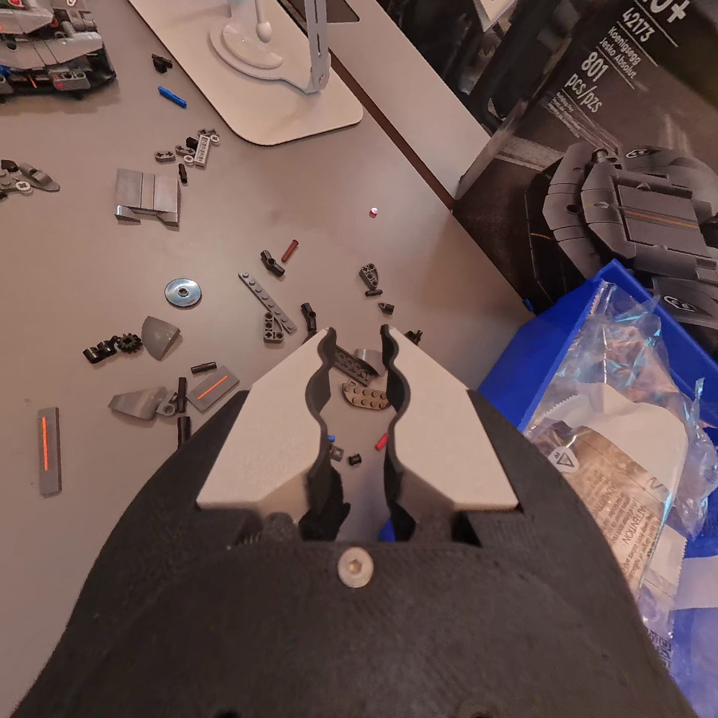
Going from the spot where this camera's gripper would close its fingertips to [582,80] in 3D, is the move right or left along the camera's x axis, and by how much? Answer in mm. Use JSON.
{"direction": "right", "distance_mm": 167}

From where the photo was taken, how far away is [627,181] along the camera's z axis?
0.237 meters

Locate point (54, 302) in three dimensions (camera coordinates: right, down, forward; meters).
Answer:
(-0.199, -0.037, 0.197)

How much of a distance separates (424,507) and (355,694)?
3.6 cm

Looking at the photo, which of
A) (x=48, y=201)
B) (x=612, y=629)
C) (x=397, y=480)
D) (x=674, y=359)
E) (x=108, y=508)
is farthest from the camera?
(x=674, y=359)

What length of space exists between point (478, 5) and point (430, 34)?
1.993 metres

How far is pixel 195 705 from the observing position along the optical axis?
37 millimetres

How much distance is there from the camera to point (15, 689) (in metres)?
0.142

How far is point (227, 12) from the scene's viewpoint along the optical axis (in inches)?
13.12

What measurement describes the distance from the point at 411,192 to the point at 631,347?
268 millimetres

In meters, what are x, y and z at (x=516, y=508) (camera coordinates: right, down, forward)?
(0.033, 0.031, 0.063)

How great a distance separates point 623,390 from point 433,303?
169 millimetres

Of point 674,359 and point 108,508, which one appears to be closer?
point 108,508

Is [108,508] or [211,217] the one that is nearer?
[108,508]

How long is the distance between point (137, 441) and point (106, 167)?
0.711 ft

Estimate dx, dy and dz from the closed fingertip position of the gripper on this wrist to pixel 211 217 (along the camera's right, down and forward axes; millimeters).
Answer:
(-125, -104, 102)

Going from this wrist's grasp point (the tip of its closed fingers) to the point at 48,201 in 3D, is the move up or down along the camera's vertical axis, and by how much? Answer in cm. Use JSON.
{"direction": "up", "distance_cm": 9.8}

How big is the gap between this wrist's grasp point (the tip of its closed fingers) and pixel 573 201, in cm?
25.7

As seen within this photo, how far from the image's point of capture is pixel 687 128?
203 millimetres

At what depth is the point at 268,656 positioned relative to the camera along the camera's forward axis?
4.0cm

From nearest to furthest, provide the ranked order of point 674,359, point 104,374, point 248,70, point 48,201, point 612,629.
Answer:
point 612,629
point 104,374
point 48,201
point 674,359
point 248,70

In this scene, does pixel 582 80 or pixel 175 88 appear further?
pixel 175 88

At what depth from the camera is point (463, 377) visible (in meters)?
0.289

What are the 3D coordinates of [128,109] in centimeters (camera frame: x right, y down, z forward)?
(-19.8, -21.5, 26.0)

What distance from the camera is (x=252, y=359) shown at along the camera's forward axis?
0.229 metres

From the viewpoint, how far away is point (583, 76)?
8.83 inches

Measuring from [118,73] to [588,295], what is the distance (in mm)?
442
